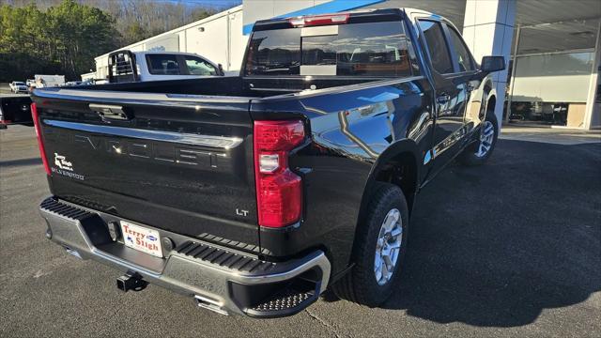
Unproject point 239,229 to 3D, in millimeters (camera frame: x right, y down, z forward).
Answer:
(-296, 296, 1960)

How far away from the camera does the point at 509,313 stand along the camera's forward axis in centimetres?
266

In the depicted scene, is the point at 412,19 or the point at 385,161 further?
the point at 412,19

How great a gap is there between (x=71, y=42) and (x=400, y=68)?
79.5m

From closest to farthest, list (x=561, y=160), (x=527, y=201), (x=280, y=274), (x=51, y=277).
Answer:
(x=280, y=274), (x=51, y=277), (x=527, y=201), (x=561, y=160)

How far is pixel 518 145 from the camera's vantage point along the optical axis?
8.45 metres

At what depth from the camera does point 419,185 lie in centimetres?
327

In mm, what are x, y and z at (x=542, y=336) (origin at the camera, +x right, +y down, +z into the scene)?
(1467, 1017, 2438)

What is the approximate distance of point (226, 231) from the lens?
2002 mm

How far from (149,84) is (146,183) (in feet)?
5.11

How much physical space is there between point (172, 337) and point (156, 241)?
654mm

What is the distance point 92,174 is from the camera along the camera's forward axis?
2465 mm

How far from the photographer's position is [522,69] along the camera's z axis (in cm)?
1867

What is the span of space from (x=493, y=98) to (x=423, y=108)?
356 centimetres

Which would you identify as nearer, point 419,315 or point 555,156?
point 419,315

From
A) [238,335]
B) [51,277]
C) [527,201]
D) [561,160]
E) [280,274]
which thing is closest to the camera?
[280,274]

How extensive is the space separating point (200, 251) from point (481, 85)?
4401 millimetres

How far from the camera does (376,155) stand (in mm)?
2408

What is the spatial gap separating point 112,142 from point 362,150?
1.42 m

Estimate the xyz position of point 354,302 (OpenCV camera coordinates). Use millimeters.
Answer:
(358, 887, 2662)

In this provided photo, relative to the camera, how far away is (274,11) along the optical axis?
52.0 ft

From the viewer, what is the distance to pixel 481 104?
17.2 ft
